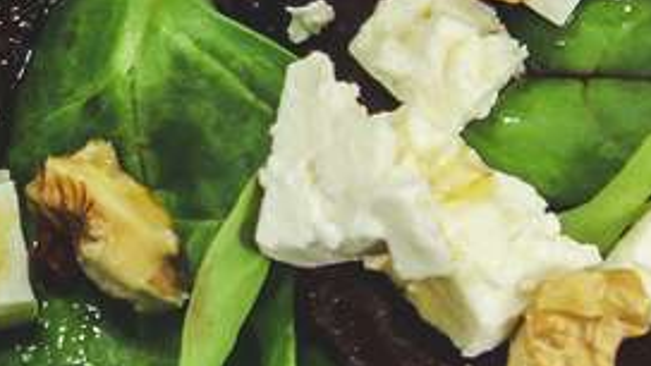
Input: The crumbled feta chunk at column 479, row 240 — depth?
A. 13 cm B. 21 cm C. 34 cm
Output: C. 34 cm
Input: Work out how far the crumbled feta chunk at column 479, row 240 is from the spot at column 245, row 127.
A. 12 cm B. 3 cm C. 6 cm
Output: B. 3 cm
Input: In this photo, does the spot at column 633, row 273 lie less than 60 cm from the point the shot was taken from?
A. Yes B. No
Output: A. Yes
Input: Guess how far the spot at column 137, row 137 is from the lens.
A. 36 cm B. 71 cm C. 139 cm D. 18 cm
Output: A. 36 cm
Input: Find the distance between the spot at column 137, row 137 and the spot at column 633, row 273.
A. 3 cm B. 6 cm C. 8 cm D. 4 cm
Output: B. 6 cm
